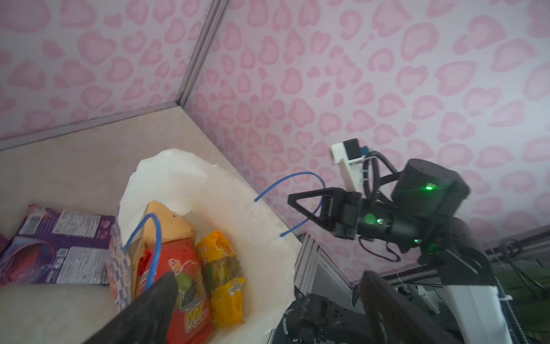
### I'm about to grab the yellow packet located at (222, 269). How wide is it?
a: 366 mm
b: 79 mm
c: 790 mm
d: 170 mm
b

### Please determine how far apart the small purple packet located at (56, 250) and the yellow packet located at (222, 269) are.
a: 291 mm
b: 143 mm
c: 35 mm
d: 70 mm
a

